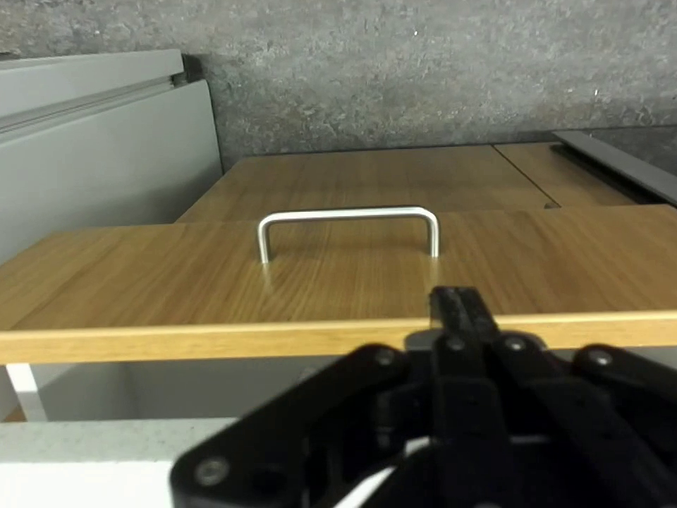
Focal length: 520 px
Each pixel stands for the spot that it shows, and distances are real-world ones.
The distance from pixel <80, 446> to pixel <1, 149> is 309 mm.
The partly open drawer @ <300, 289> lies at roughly 267 mm from the camera.
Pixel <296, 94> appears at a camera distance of 1009 mm.
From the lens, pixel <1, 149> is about 446 mm away.
